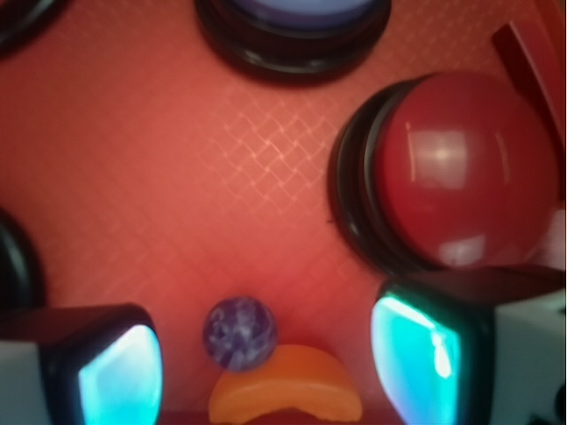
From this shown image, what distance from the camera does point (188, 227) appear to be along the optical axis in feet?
0.385

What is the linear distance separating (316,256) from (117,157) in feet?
0.300

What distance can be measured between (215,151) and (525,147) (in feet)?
0.376

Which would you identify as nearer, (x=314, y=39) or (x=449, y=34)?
(x=314, y=39)

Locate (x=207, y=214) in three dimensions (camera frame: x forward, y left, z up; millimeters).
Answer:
(118, 25, 1)

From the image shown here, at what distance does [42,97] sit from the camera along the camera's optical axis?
11.8cm

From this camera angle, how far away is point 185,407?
113mm

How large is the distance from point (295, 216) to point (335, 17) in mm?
74

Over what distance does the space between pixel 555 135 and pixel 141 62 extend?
193 mm

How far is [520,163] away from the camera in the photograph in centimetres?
9.3

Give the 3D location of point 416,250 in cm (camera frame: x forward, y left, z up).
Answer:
(9.4, -4.8, -1.1)

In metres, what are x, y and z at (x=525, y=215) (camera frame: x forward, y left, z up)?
(0.093, -0.087, 0.000)

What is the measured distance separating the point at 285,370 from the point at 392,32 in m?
0.153

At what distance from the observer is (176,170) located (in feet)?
0.391

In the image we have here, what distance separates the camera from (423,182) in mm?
91

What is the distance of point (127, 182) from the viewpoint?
0.117 meters

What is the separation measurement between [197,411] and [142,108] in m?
0.126

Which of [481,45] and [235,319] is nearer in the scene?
[235,319]

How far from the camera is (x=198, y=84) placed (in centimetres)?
12.3

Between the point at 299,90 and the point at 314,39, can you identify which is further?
the point at 299,90

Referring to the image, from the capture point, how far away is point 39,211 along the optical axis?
0.114 m
